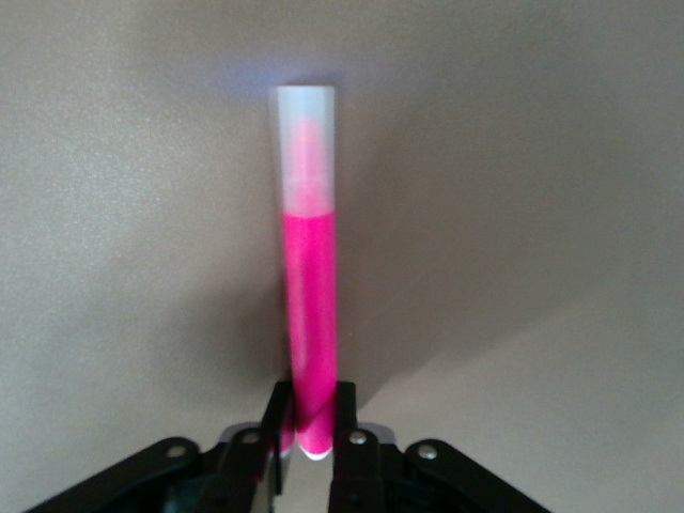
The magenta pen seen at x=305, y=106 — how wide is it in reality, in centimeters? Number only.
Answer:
1.6
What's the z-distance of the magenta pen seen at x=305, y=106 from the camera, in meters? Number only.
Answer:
0.113
